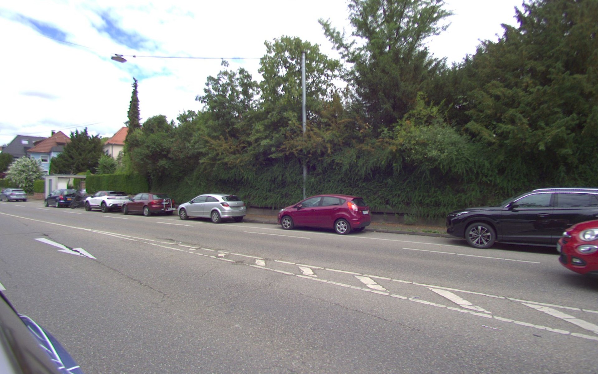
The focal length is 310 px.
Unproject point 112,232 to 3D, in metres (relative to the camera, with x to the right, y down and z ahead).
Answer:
(-6.44, 1.62, 11.01)

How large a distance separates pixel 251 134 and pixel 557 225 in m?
14.6

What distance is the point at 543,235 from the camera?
25.6 ft

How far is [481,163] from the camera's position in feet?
37.4

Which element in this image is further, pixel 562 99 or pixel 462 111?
pixel 462 111

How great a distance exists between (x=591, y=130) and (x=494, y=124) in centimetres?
257

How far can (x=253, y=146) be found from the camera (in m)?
17.1

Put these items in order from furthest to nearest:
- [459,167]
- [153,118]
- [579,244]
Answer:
1. [153,118]
2. [459,167]
3. [579,244]

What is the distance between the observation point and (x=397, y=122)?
13.4m

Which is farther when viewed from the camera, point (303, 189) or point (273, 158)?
point (273, 158)

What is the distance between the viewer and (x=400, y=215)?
1359 cm

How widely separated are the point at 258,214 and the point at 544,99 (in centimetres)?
1375

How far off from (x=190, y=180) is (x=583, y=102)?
2049cm

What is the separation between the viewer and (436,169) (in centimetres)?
1253

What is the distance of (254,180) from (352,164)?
19.6 feet

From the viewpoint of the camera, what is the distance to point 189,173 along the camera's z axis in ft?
73.0

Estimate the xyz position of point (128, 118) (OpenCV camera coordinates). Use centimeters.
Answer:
(-1680, -664, 3154)

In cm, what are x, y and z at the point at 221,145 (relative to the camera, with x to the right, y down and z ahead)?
(-466, -253, 1982)

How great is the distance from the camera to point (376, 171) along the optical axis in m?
14.3

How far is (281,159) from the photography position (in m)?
16.6

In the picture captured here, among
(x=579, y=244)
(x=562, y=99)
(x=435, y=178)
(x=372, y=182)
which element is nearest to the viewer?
(x=579, y=244)

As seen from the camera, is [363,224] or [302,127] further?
[302,127]

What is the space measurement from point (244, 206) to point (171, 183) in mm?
9745
